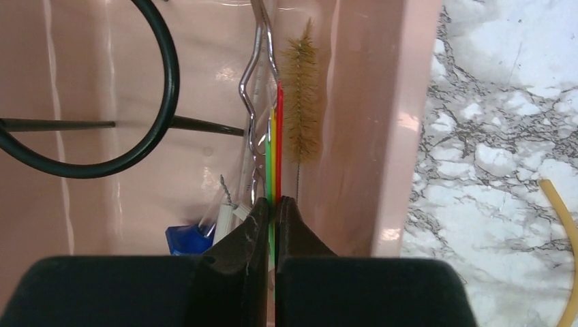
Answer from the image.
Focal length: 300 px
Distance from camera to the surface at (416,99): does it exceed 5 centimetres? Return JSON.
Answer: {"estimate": true}
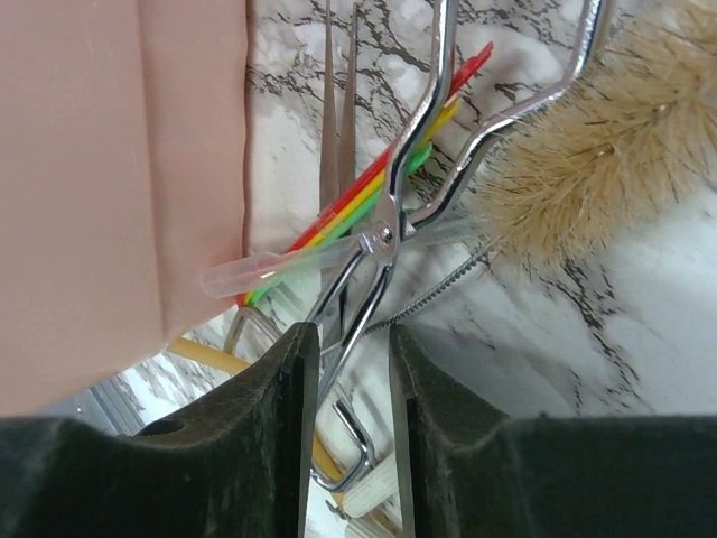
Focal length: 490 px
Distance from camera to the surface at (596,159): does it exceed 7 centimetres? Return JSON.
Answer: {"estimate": true}
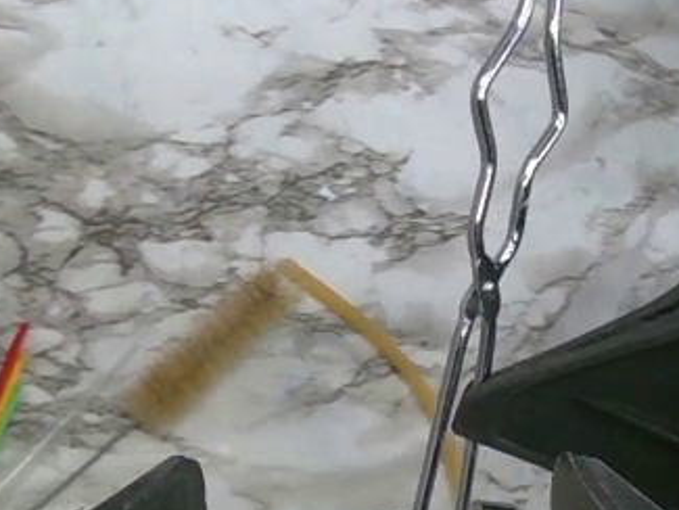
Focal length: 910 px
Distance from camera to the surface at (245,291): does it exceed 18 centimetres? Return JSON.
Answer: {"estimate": true}
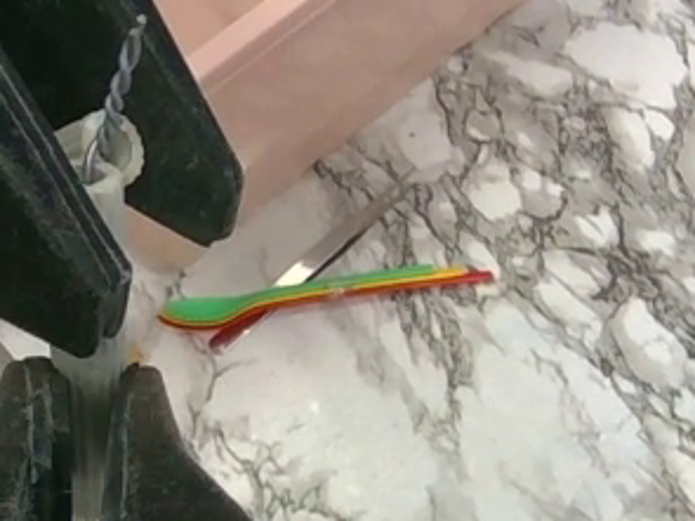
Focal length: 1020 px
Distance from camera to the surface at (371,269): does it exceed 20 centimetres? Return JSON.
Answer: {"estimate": true}
